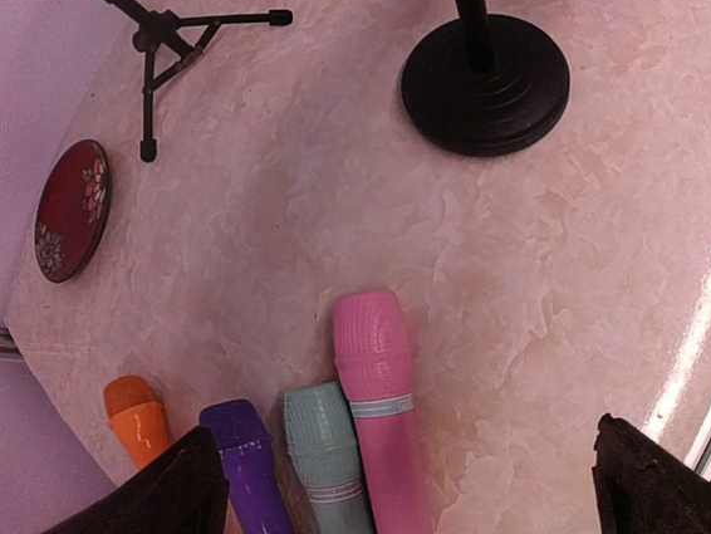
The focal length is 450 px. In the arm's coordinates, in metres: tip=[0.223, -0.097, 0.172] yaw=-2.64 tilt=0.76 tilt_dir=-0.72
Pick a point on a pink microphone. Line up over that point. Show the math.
Pink microphone: at (372, 344)
Going straight down, the gripper lands at: (494, 384)
Error right in the picture ≈ -0.059 m
Error up in the picture ≈ 0.026 m
Picture right, in the arm's axes = (cos(yaw), sin(yaw)) = (cos(-2.64), sin(-2.64)) = (-0.877, -0.481)
Picture up, in the arm's axes = (-sin(yaw), cos(yaw)) = (0.481, -0.877)
Move = error right * picture right + error up * picture up = -0.059 * (-0.877, -0.481) + 0.026 * (0.481, -0.877) = (0.064, 0.006) m
Target = tip + move = (0.223, -0.097) + (0.064, 0.006) = (0.287, -0.091) m
Distance to move = sqrt(0.064^2 + 0.006^2) = 0.064 m
Lined up before the move (within 0.02 m)? 0.064 >= 0.02, so no
